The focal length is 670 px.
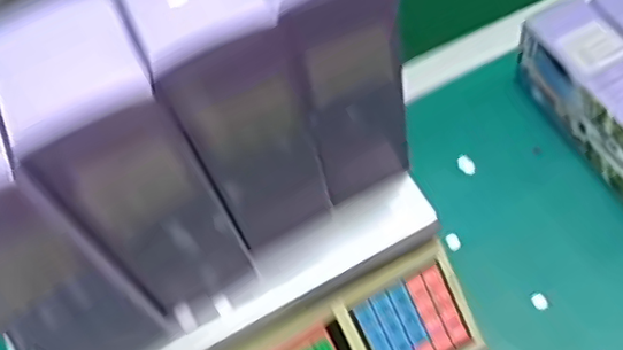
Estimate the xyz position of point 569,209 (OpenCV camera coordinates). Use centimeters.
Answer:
(22.9, 3.1, 57.2)

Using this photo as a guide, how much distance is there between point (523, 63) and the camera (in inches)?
23.77

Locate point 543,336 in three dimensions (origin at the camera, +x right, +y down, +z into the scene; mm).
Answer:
(187, 131, 525)

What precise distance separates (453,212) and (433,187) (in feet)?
0.112

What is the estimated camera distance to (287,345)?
1.556 feet

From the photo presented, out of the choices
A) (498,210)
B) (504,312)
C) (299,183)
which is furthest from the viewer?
(498,210)

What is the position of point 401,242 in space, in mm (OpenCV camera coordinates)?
(66, 49, 479)

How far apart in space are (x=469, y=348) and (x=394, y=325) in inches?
2.51

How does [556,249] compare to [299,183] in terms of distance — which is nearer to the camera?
[299,183]

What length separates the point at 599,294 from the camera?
0.543 m

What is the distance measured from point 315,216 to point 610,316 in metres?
0.268

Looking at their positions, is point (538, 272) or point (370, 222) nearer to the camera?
point (370, 222)

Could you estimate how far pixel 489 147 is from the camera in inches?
23.49

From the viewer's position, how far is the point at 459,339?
49.5 cm

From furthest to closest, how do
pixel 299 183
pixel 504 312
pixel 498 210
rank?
pixel 498 210, pixel 504 312, pixel 299 183

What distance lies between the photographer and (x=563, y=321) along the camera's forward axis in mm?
533

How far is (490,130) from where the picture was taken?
1.973 ft

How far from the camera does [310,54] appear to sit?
390 mm

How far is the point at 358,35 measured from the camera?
1.229ft

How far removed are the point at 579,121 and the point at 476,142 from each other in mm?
93

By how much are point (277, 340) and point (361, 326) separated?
0.195 feet

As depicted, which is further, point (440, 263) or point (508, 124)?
point (508, 124)

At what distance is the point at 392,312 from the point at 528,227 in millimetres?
167
